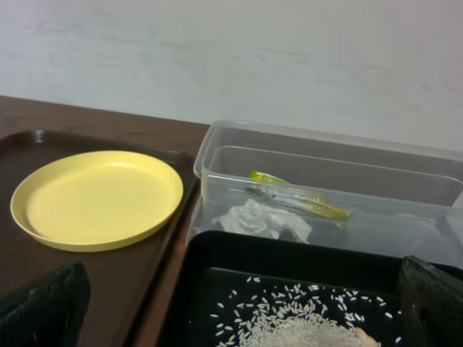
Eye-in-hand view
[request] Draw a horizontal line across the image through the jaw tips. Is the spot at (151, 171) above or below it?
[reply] above
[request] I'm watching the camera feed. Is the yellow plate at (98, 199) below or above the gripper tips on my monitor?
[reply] above
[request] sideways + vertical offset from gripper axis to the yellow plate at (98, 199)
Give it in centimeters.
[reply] 16.8 centimeters to the left, 11.5 centimeters down
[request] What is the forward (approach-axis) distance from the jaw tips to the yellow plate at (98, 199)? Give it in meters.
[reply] 0.257 meters
